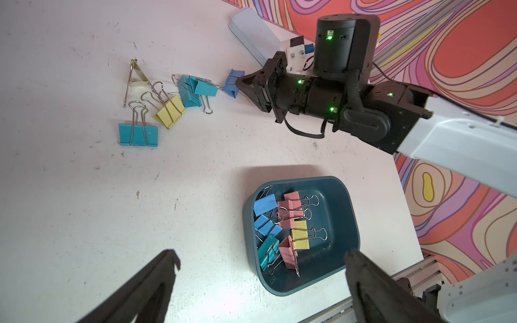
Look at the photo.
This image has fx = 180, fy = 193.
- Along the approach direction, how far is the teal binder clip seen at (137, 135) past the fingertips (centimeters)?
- around 20.7 cm
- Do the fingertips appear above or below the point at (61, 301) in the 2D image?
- above
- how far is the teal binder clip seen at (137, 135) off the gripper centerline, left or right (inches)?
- 7.5 in left
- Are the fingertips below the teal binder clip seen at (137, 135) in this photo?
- yes
